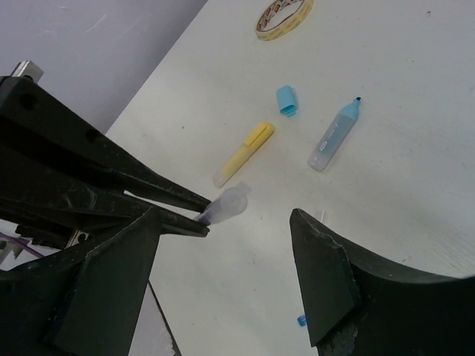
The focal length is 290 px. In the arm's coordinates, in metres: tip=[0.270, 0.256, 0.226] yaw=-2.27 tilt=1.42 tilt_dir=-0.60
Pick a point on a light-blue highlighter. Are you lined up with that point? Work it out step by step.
Light-blue highlighter: at (333, 136)
Where the gripper would land, going straight down: (341, 279)
Error right in the picture ≈ 0.024 m, after correcting for the viewing angle (in raw pixels, the point is left of the landing spot)
Error up in the picture ≈ 0.163 m
Picture right, in the arm's axes = (cos(yaw), sin(yaw)) = (cos(-2.27), sin(-2.27)) = (-0.644, -0.765)
Picture up, in the arm's axes = (-sin(yaw), cos(yaw)) = (0.765, -0.644)
Move = error right × picture right + error up × picture up = 0.024 × (-0.644, -0.765) + 0.163 × (0.765, -0.644) = (0.109, -0.123) m
New position = tip + move = (0.270, 0.256) + (0.109, -0.123) = (0.379, 0.133) m
Length of the move = √(0.109² + (-0.123)²) = 0.164 m
Lined up (within 0.02 m)? 0.164 ≥ 0.02, so no
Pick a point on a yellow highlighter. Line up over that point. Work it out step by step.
Yellow highlighter: at (246, 153)
Where the gripper would land, going straight down: (341, 279)
Error right in the picture ≈ -0.103 m
Error up in the picture ≈ 0.185 m
Picture right, in the arm's axes = (cos(yaw), sin(yaw)) = (cos(-2.27), sin(-2.27)) = (-0.644, -0.765)
Picture up, in the arm's axes = (-sin(yaw), cos(yaw)) = (0.765, -0.644)
Move = error right × picture right + error up × picture up = -0.103 × (-0.644, -0.765) + 0.185 × (0.765, -0.644) = (0.208, -0.040) m
New position = tip + move = (0.270, 0.256) + (0.208, -0.040) = (0.478, 0.216) m
Length of the move = √(0.208² + (-0.040)²) = 0.212 m
Lined up before the move (within 0.02 m)? 0.212 ≥ 0.02, so no
